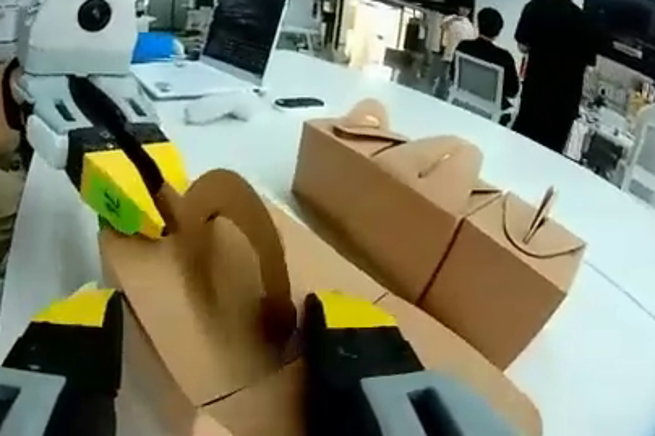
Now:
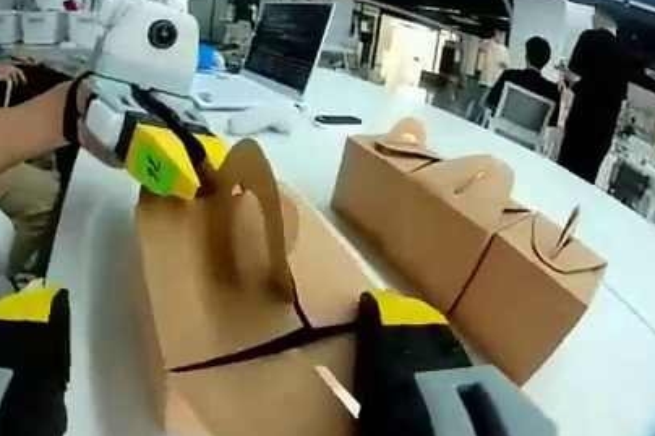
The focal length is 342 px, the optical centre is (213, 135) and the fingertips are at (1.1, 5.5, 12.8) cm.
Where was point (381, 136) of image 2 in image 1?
[339, 120]
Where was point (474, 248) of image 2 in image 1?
[442, 234]
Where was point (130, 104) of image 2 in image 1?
[71, 116]
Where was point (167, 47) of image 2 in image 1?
[100, 29]
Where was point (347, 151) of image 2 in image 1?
[305, 136]
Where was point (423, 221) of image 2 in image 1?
[388, 206]
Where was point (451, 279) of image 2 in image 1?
[420, 265]
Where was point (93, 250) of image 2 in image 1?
[54, 252]
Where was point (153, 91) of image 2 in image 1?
[90, 77]
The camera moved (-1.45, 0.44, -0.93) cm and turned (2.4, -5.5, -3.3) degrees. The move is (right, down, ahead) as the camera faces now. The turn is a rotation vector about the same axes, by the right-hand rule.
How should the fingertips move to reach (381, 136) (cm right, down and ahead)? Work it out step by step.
Match in image 1: (339, 120)
Lens distortion: too large to triangulate
Depth by eye ≈ 32.2 cm
Right of the camera ≈ 17.3 cm
Down from the camera ≈ 0.2 cm
Offset = (right, down, depth) − fingertips = (17.3, 0.2, 32.2) − (1.1, 5.5, 12.8) = (16.2, -5.3, 19.4) cm
Between the fingers? no
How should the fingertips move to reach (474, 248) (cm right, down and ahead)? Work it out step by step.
Match in image 1: (442, 234)
Lens distortion: too large to triangulate
Depth by eye ≈ 17.7 cm
Right of the camera ≈ 18.1 cm
Down from the camera ≈ 7.9 cm
Offset = (right, down, depth) − fingertips = (18.1, 7.9, 17.7) − (1.1, 5.5, 12.8) = (17.0, 2.4, 4.9) cm
Between the fingers? no
